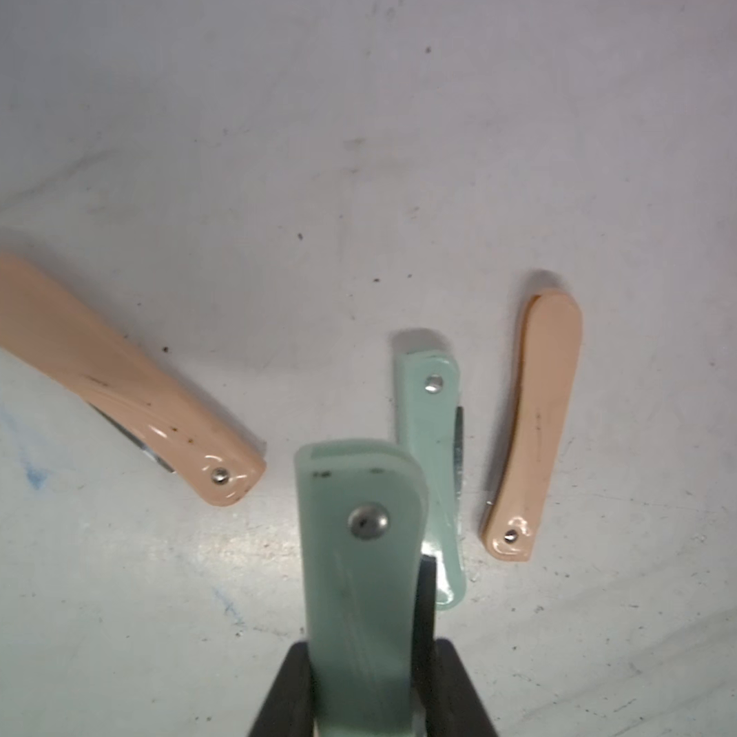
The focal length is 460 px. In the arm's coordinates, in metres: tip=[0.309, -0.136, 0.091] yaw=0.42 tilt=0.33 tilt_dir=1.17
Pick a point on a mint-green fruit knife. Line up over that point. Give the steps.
Mint-green fruit knife: pixel (361, 591)
Where the gripper would land: (350, 659)
Gap right in the image ≈ -0.002 m
Gap up in the image ≈ 0.025 m
Image right, in the arm's axes = (cos(yaw), sin(yaw)) = (cos(0.42), sin(0.42)) = (0.913, 0.408)
Image up, in the arm's axes = (-sin(yaw), cos(yaw)) = (-0.408, 0.913)
Move = gap right × image right + gap up × image up = -0.002 × (0.913, 0.408) + 0.025 × (-0.408, 0.913) = (-0.012, 0.022) m
New position = tip + move = (0.309, -0.136) + (-0.012, 0.022) = (0.297, -0.114) m
Distance to move = √((-0.012)² + 0.022²) = 0.025 m
Lined up before the move (within 0.02 m)? 0.025 ≥ 0.02, so no
